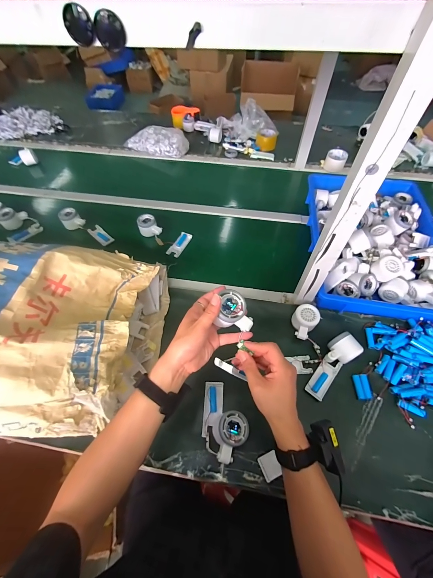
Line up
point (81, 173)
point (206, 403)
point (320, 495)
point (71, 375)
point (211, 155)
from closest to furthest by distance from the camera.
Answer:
point (320, 495) < point (71, 375) < point (206, 403) < point (211, 155) < point (81, 173)

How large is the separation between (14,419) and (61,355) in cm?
12.2

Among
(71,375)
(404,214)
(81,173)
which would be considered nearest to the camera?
(71,375)

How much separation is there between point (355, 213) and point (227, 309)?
0.269 m

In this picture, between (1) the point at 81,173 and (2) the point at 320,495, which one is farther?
(1) the point at 81,173

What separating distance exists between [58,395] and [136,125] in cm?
154.0

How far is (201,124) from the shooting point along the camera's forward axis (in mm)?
1323

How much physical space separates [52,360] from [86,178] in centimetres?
120.9

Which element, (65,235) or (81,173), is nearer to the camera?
(65,235)

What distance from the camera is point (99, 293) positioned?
0.557 meters

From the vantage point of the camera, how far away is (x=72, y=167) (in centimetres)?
125.2

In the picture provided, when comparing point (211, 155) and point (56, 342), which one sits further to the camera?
point (211, 155)

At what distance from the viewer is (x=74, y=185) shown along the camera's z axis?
133.8 centimetres

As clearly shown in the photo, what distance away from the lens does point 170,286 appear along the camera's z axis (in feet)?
2.316

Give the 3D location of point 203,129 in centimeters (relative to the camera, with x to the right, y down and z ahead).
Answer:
(-7.0, -84.7, 131.4)

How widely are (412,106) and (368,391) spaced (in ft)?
1.676

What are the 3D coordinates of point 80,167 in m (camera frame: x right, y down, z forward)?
(-0.699, -0.626, 1.271)

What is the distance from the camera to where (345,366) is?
0.576 m

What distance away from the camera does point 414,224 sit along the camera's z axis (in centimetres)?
73.2

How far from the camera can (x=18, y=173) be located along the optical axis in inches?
46.99

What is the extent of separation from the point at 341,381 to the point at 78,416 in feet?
1.773

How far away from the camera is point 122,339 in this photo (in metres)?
0.487

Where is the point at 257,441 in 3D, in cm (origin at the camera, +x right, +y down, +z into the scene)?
(8.3, 30.6, 49.8)
